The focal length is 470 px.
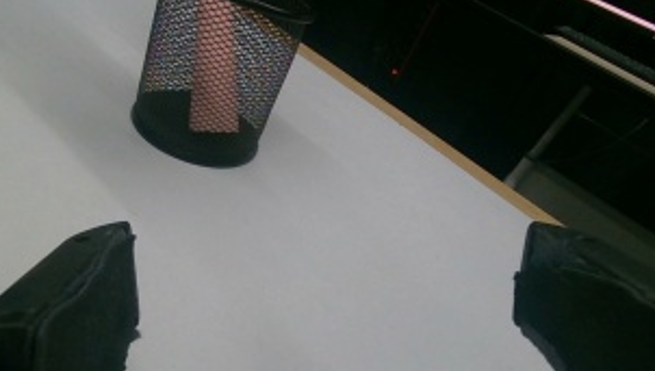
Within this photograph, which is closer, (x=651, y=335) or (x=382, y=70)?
(x=651, y=335)

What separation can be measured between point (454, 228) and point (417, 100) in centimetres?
160.5

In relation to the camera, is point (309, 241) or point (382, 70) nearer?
point (309, 241)

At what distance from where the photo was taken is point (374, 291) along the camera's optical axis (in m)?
0.25

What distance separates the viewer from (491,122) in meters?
1.73

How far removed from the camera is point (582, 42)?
1385 mm

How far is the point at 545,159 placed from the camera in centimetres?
167.9

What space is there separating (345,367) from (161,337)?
0.261ft

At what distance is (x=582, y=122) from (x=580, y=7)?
354 millimetres

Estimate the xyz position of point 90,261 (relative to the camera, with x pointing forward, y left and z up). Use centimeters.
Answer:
(7.2, 3.8, -1.2)

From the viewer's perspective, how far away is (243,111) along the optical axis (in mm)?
270

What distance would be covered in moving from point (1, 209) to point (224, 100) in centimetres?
12.3

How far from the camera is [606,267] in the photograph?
7.7 cm

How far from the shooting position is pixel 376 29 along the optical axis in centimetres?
169.2

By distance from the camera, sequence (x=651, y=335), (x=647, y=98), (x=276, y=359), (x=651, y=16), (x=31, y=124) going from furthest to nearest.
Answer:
(x=651, y=16) > (x=647, y=98) > (x=31, y=124) > (x=276, y=359) > (x=651, y=335)

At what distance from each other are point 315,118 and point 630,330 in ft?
1.16

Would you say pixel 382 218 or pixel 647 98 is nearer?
pixel 382 218

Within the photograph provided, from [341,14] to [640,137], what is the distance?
3.403 feet

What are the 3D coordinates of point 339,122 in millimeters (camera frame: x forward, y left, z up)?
(424, -10, 55)

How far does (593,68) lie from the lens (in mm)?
1084

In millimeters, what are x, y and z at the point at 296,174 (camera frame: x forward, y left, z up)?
(318, 22, 7)

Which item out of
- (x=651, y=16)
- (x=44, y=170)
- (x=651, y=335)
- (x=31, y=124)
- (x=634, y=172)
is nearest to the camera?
(x=651, y=335)

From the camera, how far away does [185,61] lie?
24.6 cm
